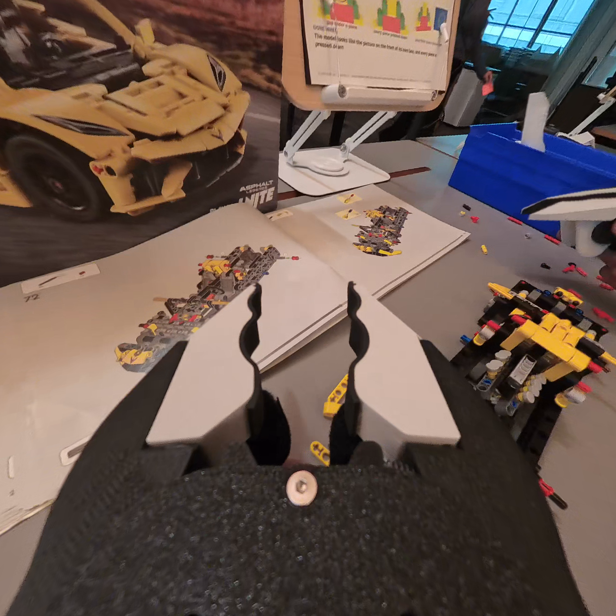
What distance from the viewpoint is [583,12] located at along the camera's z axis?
407.6 centimetres

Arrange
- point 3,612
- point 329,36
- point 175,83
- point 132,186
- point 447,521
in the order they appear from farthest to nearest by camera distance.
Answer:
1. point 329,36
2. point 132,186
3. point 175,83
4. point 3,612
5. point 447,521

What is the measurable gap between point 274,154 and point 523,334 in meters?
0.306

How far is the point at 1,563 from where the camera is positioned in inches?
4.64

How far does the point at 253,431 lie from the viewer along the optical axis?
7.5 centimetres

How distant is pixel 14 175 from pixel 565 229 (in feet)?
1.709

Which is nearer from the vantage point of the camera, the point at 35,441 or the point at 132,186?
the point at 35,441

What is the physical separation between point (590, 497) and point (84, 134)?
440 mm

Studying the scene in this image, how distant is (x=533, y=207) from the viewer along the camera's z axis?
0.297 metres

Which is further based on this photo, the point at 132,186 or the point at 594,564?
the point at 132,186

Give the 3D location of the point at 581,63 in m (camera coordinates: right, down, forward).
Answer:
(4.520, -4.052, 4.276)

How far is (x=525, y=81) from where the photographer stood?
445.8 cm

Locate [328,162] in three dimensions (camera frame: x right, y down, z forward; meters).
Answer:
(0.038, -0.277, 0.492)

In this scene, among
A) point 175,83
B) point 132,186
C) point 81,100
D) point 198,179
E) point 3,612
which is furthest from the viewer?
point 198,179

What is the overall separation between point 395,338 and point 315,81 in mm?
340

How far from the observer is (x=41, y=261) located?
21.9cm

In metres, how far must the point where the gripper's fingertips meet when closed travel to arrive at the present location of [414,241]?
0.270

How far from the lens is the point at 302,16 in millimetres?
269

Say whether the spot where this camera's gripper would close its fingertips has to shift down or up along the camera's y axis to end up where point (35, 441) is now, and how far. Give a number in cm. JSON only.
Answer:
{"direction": "down", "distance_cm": 9.1}

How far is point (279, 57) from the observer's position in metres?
0.252

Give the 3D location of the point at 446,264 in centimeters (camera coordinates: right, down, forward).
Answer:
(18.2, -5.7, 34.0)

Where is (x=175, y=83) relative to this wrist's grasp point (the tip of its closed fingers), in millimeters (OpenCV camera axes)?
(-108, -167, 57)

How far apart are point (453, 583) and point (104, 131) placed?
29.6 centimetres

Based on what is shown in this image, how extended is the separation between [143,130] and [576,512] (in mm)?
419

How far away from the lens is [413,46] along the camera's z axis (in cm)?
36.1

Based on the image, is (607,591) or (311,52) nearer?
(607,591)

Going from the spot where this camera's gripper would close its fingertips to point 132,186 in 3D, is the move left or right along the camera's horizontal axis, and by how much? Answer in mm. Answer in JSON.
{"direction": "left", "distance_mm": 157}
